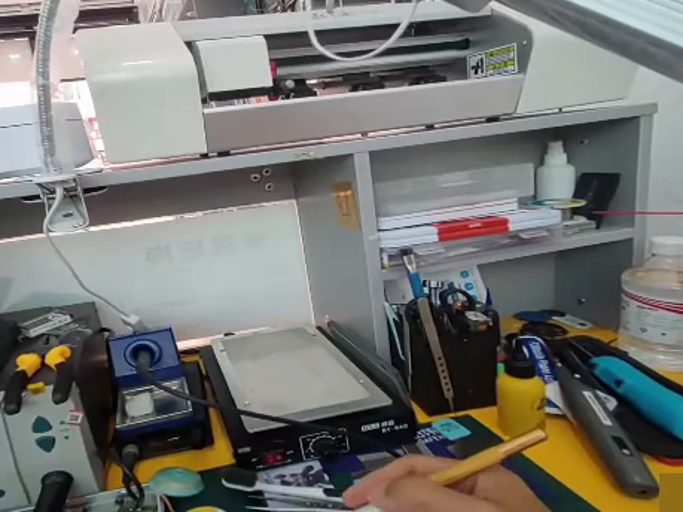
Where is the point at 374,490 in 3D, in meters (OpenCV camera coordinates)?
(0.012, 0.160, 0.278)

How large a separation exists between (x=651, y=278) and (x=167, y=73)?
1.802ft

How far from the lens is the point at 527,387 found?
1.555ft

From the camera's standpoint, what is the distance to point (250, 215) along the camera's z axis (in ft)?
2.02

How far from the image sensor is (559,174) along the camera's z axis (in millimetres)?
646

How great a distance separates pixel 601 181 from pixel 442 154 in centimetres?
17.7

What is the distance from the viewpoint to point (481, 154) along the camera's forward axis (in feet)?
2.00

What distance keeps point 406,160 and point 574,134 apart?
0.21 meters

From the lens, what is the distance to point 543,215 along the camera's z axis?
22.22 inches

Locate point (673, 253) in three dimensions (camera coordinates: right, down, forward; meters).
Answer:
(0.308, -0.009, 0.573)

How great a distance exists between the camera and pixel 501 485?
0.28 metres

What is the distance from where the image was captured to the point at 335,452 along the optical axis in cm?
42.8

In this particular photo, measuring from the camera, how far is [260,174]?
598 mm

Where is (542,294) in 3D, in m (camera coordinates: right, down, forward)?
(0.258, 0.065, 0.763)

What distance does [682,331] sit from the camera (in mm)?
584
